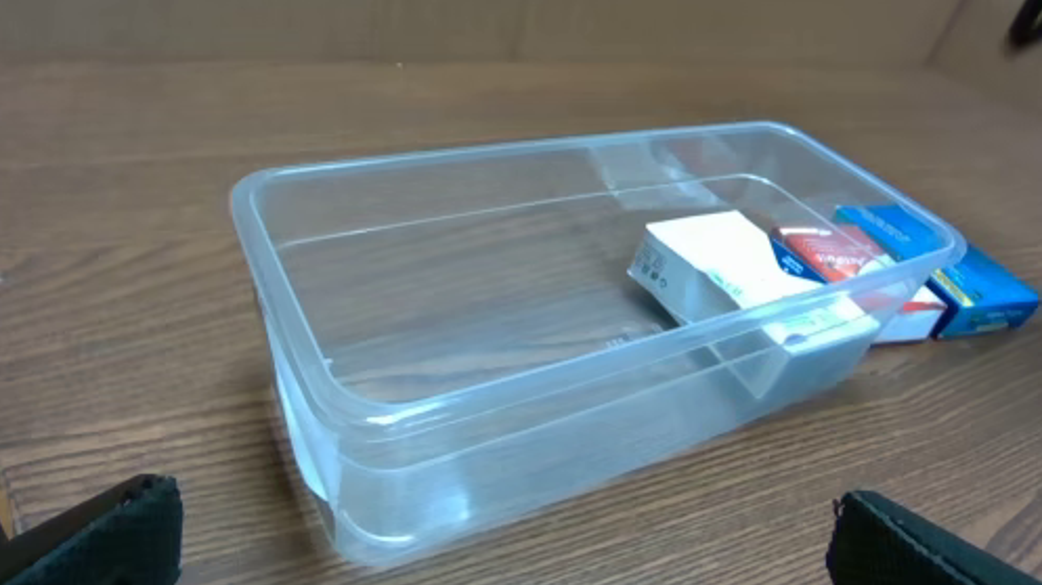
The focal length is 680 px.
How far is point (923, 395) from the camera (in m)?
0.383
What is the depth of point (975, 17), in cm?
90.2
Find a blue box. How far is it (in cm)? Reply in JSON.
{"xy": [992, 302], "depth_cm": 42.1}
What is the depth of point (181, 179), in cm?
41.8
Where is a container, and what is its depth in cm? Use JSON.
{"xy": [414, 416], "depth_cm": 18.8}
